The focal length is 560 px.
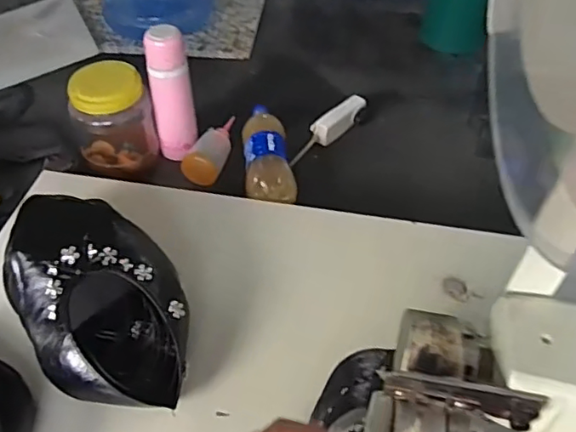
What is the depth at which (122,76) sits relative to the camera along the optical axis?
87.8 centimetres

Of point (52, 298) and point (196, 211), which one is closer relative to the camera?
point (52, 298)

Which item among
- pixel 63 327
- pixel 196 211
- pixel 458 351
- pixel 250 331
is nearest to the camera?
pixel 458 351

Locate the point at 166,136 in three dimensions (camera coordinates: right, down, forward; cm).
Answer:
(-21.0, -13.7, 95.1)

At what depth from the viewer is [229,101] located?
42.10 inches

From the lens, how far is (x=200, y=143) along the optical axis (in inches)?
37.83

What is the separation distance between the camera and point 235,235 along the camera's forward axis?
2.476 ft

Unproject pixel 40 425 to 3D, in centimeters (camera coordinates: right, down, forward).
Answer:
(-27.2, 22.9, 60.3)

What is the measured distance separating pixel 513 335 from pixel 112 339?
1.534ft

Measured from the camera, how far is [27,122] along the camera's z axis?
105.3 centimetres

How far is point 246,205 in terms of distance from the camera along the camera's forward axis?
30.12 inches

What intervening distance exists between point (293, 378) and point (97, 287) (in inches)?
9.60

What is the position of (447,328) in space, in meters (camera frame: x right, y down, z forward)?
(0.072, 0.051, 0.264)

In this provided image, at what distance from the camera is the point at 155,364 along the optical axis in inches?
24.06

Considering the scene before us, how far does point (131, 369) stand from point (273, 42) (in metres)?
0.849

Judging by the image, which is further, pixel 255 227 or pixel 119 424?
pixel 255 227

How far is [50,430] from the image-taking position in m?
0.600

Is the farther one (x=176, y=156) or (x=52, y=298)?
(x=176, y=156)

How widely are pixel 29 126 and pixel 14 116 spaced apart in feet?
0.116

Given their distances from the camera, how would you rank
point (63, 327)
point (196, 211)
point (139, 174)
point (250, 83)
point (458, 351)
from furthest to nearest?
point (250, 83)
point (139, 174)
point (196, 211)
point (63, 327)
point (458, 351)

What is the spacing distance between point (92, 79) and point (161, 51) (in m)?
0.126

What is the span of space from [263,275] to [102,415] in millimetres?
248

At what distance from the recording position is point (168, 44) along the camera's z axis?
0.832m
